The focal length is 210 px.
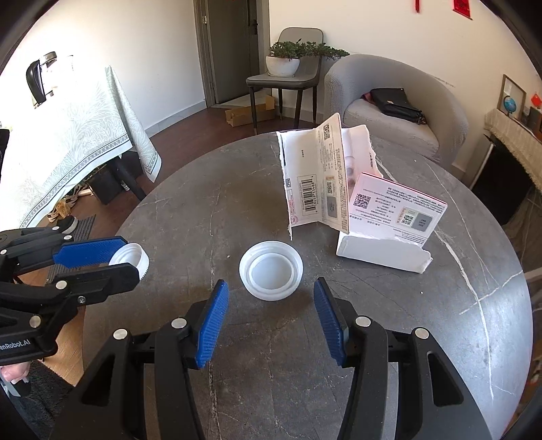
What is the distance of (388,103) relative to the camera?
0.797m

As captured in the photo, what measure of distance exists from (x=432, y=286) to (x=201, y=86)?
2.457 meters

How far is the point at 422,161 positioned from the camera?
23.4cm

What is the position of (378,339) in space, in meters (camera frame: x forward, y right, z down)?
(0.061, 0.040, 0.041)

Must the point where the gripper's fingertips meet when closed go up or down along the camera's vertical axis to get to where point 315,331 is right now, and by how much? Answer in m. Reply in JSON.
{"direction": "down", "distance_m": 0.025}

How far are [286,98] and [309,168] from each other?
5.568 feet

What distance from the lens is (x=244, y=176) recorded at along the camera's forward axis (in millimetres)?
207

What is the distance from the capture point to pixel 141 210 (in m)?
0.183

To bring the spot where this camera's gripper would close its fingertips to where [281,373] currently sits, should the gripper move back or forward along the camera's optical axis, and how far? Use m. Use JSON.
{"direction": "back", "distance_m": 0.034}

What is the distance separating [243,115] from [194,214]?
159.4 cm

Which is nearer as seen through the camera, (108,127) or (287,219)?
(287,219)

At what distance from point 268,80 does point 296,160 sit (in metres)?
1.207

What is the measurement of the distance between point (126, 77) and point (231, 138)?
118.1 cm

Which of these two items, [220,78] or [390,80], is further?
[220,78]

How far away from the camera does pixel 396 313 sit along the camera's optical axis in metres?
0.112

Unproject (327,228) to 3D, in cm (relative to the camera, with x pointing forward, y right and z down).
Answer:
(16.1, 4.5, 0.0)

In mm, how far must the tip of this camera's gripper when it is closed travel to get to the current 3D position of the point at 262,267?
15

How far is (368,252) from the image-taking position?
0.129 metres

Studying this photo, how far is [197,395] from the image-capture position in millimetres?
85

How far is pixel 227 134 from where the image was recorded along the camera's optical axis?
4.721ft

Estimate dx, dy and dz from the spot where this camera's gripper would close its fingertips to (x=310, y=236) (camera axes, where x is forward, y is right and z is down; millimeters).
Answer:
(27, 30, -30)

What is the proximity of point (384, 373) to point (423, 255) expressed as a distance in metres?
0.103

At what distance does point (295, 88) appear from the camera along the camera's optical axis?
0.984 meters

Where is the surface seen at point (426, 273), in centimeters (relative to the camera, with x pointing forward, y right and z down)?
(12.8, 12.3, 3.6)

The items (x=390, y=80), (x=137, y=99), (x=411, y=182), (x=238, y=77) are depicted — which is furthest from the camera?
(x=238, y=77)

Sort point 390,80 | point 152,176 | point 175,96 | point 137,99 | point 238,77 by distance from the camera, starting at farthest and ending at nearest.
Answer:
point 238,77 > point 175,96 > point 137,99 > point 390,80 > point 152,176

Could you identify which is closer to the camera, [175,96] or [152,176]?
[152,176]
